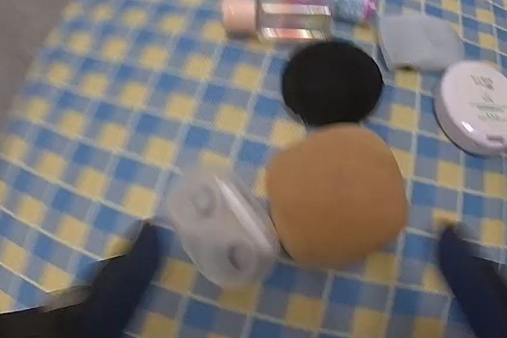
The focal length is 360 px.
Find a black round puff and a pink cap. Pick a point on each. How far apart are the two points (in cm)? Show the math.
Black round puff: at (333, 82), depth ~ 18.6 cm
Pink cap: at (239, 16), depth ~ 19.0 cm
Gap in the image plane ~ 6.2 cm
Depth gap = 19.0 - 18.6 = 0.4 cm
Total distance = sqrt(gap in the image plane**2 + depth gap**2) = sqrt(6.2**2 + 0.4**2) = 6.2 cm
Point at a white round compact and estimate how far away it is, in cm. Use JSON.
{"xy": [481, 108], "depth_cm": 17.7}
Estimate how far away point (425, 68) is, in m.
0.200
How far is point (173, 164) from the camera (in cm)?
16.7
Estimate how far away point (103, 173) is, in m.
0.161
